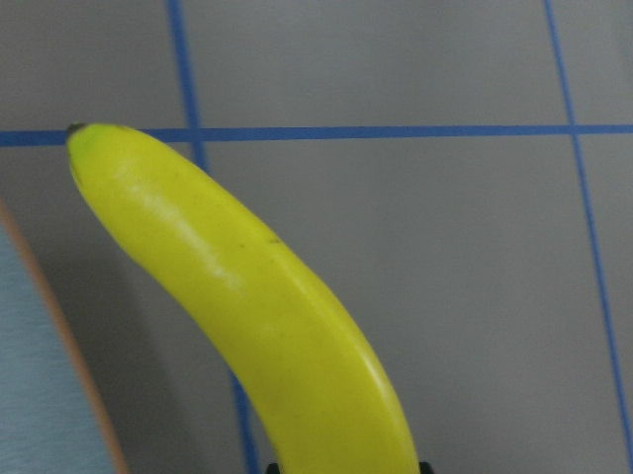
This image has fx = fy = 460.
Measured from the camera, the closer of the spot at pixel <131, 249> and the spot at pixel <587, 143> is the spot at pixel <131, 249>.
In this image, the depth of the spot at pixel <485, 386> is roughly 0.46m.
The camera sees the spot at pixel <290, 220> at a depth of 0.38m.
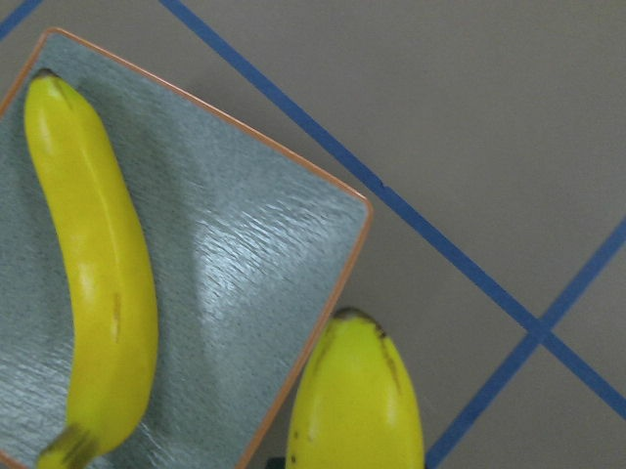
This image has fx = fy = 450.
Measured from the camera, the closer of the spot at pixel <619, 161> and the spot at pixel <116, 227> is the spot at pixel <116, 227>.
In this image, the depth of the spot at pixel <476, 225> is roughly 0.30m.
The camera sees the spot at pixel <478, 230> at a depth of 0.30m.
